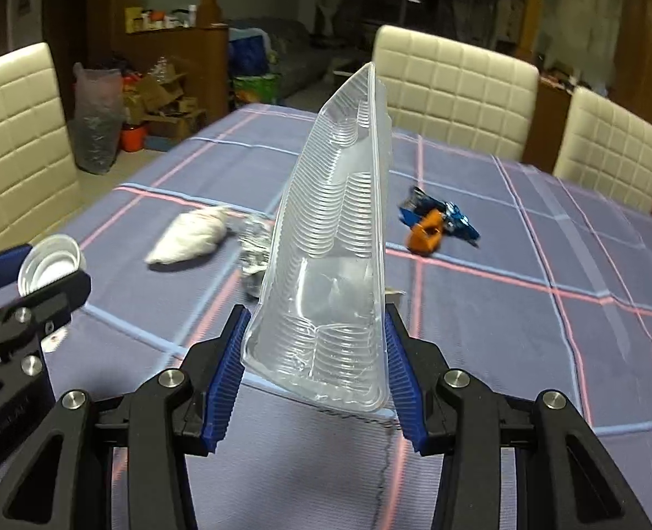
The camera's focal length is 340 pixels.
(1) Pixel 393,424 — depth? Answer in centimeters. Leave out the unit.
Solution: 19.1
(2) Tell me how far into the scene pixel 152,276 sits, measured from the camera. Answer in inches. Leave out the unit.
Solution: 10.1
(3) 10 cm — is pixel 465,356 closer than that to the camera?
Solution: No.
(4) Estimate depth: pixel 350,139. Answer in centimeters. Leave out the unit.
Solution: 19.1
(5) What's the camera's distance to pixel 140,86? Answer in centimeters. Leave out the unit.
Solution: 183.0
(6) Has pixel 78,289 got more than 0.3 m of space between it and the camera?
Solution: No.
